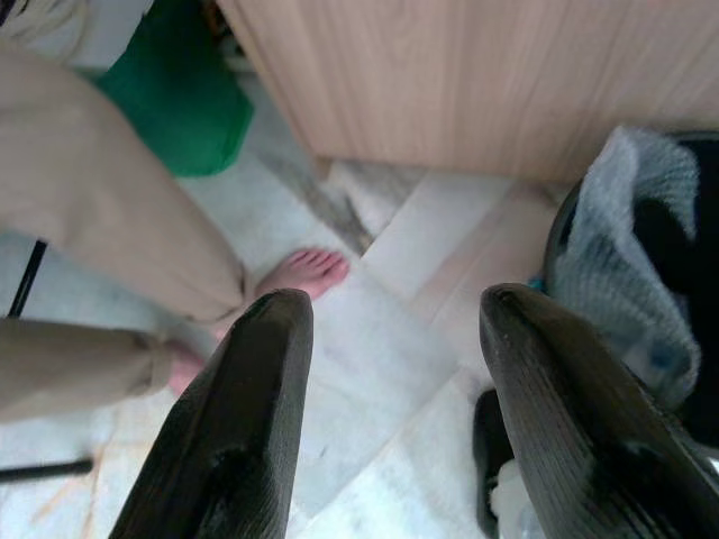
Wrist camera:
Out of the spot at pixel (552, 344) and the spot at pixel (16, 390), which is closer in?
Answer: spot at pixel (552, 344)
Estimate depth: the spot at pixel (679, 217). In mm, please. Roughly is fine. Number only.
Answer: 509
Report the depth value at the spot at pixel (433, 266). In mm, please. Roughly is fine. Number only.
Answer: 730
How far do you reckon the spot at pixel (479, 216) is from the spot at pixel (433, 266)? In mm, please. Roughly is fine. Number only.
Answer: 111
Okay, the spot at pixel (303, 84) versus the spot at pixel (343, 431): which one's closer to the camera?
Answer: spot at pixel (303, 84)
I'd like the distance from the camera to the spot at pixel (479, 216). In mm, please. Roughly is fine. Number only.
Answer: 738
